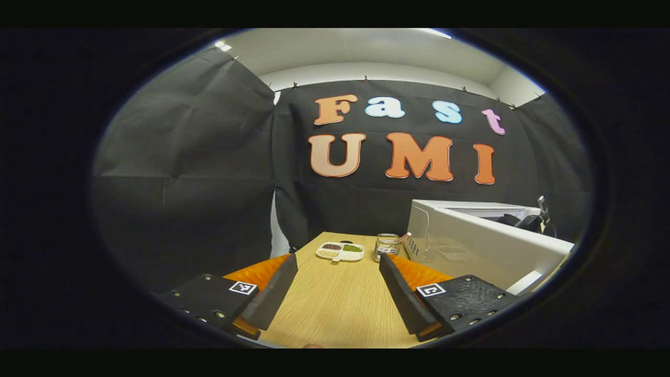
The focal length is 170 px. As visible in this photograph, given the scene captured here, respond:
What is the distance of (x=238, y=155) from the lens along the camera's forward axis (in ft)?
2.42

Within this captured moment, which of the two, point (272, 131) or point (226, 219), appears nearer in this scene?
point (226, 219)

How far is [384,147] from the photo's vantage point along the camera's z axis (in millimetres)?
836

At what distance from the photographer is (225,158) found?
651mm

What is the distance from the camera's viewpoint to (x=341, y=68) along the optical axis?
3.371 feet

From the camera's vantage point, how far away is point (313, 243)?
25.83 inches

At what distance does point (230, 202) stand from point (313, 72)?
4.306 feet

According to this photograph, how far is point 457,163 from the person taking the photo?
73.8cm

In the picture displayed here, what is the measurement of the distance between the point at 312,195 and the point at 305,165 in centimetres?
20.4

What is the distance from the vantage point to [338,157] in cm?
90.3

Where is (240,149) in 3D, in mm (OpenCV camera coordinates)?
(-493, -253, 751)

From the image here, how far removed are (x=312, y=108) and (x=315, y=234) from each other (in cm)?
92.5

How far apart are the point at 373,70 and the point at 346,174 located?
102.8cm

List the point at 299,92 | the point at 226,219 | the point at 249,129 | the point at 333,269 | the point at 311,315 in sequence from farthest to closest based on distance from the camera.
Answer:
the point at 299,92 → the point at 249,129 → the point at 226,219 → the point at 333,269 → the point at 311,315

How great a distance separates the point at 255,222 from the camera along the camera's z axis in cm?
85.7

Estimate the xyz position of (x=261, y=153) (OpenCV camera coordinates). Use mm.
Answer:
(-446, -265, 924)

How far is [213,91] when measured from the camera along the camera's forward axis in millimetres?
504

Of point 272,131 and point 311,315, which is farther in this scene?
point 272,131

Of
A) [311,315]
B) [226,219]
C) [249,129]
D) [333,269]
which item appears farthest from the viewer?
[249,129]

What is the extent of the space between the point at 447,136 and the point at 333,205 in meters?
0.81

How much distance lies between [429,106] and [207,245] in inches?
56.55

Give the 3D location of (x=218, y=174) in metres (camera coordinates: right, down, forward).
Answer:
(-0.518, -0.088, 0.613)

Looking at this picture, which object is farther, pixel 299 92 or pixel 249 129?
pixel 299 92
